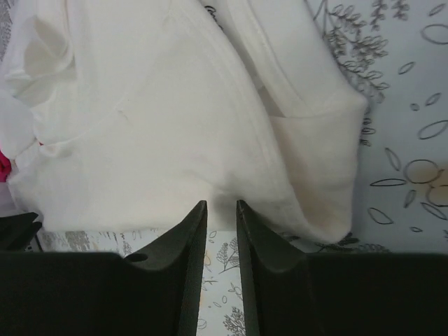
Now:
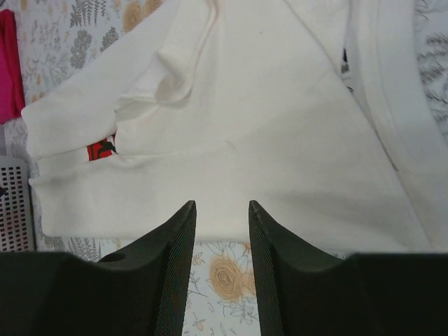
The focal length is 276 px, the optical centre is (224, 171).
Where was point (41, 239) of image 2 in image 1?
hidden
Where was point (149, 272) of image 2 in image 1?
on the gripper
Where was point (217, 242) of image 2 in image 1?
hidden
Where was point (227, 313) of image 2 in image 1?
hidden
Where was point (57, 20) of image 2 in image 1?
out of view
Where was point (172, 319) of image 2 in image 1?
on the gripper
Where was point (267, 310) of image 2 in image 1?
on the gripper
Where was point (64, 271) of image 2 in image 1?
on the gripper
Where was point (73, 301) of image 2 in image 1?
on the gripper
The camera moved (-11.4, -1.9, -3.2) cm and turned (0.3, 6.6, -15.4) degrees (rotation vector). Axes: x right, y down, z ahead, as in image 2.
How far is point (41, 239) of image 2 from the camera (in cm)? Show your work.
Same point in image 1: hidden, so can't triangulate
Estimated depth ≈ 60.4 cm
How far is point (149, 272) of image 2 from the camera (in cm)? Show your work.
Same point in image 1: it moves with the camera, so can't triangulate
Estimated depth ≈ 6.0 cm
